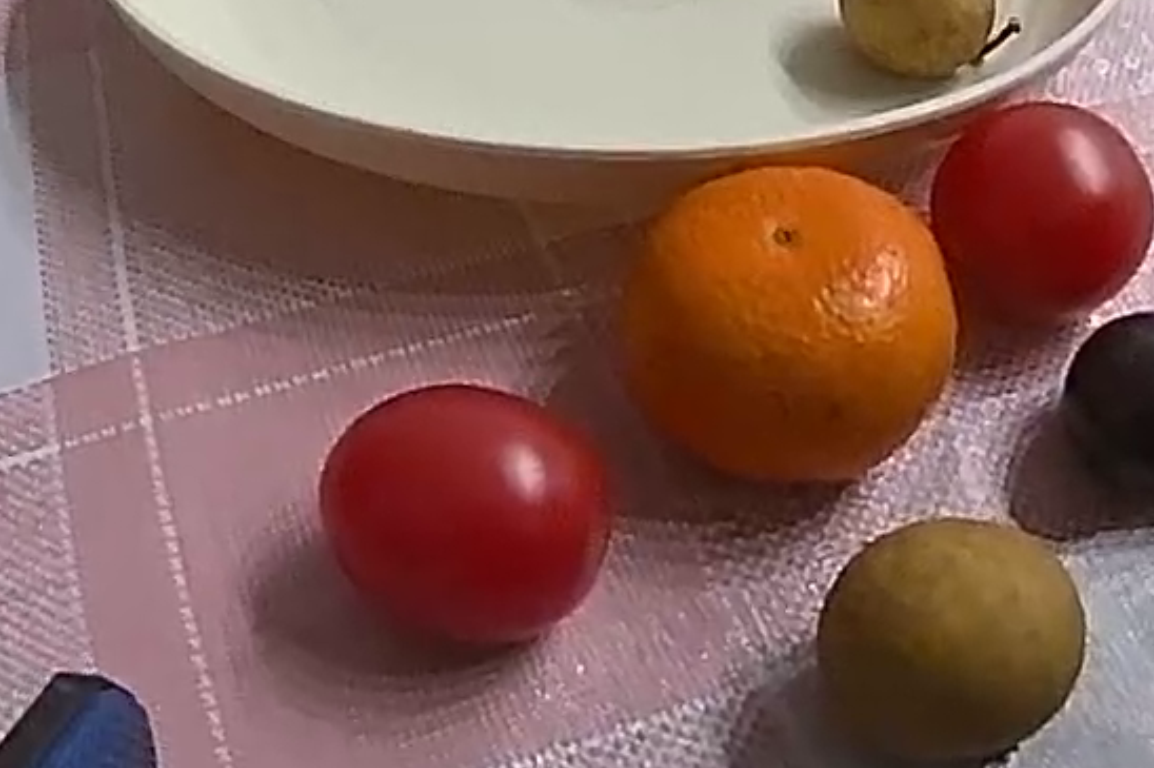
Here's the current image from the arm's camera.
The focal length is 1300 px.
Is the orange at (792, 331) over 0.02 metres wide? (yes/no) yes
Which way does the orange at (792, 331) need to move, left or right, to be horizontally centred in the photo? left
